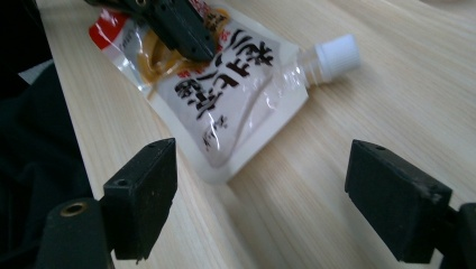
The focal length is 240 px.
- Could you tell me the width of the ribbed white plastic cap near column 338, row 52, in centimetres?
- Probably around 1.9 centimetres.
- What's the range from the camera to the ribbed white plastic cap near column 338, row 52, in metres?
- Roughly 0.121 metres.
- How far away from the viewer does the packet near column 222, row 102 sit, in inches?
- 5.0 inches, roughly.
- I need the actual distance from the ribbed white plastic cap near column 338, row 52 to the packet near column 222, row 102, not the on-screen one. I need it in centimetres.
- It comes to 6.3 centimetres.
